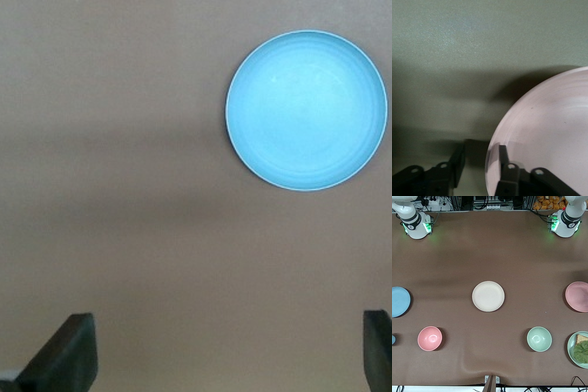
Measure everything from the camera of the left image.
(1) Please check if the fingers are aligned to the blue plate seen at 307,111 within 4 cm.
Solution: No
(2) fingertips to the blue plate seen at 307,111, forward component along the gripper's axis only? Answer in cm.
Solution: 42.2
